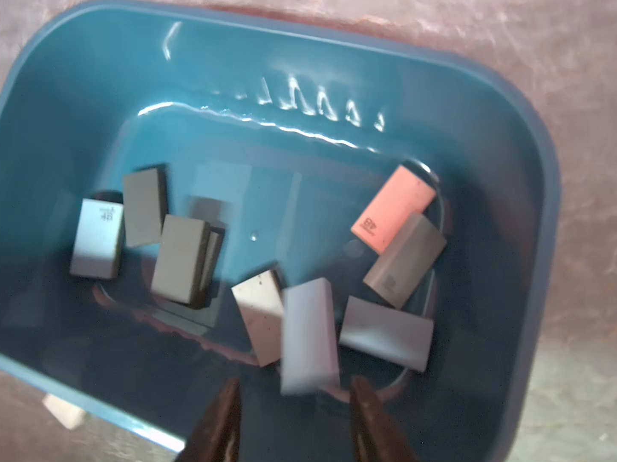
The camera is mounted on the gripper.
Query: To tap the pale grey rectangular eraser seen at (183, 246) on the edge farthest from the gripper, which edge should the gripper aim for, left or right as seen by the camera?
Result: left
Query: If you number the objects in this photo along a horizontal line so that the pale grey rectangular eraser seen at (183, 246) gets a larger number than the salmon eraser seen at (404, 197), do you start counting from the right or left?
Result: right
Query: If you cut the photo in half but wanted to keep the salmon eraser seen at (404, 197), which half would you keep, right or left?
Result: right
